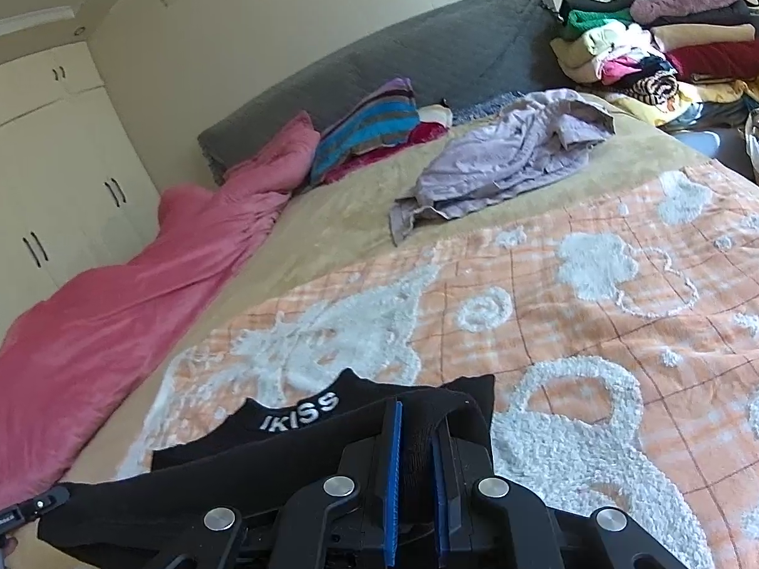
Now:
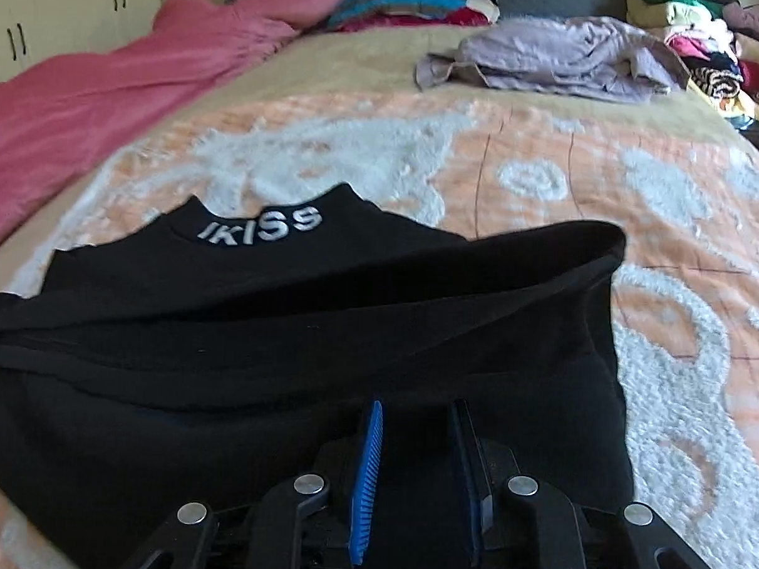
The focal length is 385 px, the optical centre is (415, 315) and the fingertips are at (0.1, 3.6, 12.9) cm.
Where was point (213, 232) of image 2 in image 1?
[270, 423]
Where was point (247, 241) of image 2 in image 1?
[293, 426]
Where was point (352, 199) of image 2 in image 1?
[355, 380]
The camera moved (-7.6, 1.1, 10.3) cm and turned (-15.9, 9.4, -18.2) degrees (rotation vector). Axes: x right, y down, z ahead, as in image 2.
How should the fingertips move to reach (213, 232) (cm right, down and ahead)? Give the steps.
Match in image 1: (270, 423)
Lens distortion: too large to triangulate
Depth by eye ~ 24.3 cm
Right of the camera ~ -14.4 cm
Down from the camera ~ -5.9 cm
Offset = (right, down, depth) - fingertips = (-14.4, -5.9, 24.3) - (0.1, 3.6, 12.9) = (-14.5, -9.5, 11.4) cm
Between the fingers? no
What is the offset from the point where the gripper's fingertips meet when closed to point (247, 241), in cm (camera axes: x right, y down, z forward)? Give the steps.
Match in image 1: (293, 426)
Lens distortion: significant, but it mostly cancels in the depth
Without the rotation = (293, 426) rotated by (15.9, -9.4, 18.2) degrees = (211, 266)
Shift in x = 211 - 247 = -36 px
Pixels from centre = 211 - 415 = -204 px
Depth = (focal length * move right - pixels from centre * move ahead) / shift = (385 * (-7.6) - (-204) * 10.3) / (-36) = (-2926 - (-2101.2)) / (-36) = -824.8 / (-36) = 22.9 cm
Right of the camera ~ -10.9 cm
Down from the camera ~ -4.8 cm
Offset = (right, down, depth) - fingertips = (-10.9, -4.8, 22.9) - (0.1, 3.6, 12.9) = (-11.0, -8.4, 10.0) cm
Between the fingers? no
